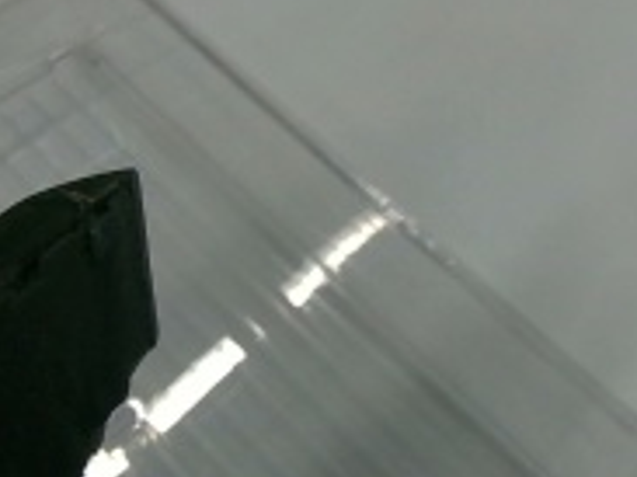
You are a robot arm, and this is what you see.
Tell me how far into the scene pixel (147,381) sits, measured from the camera. No need to be exact.
0.24 m
Length of the straight line joining pixel (328,464) and pixel (172,374)? No need to be exact.
0.05 m
Depth to pixel (99,116), please. No need to be exact.
0.28 m
Between pixel (328,464) and pixel (450,179), what's closest to the camera?
Pixel (328,464)
what is distance of pixel (583,207) to the camera
No need to be exact.
0.25 m
What distance is there between pixel (583,207) and pixel (147,381)? No need to be exact.
0.15 m
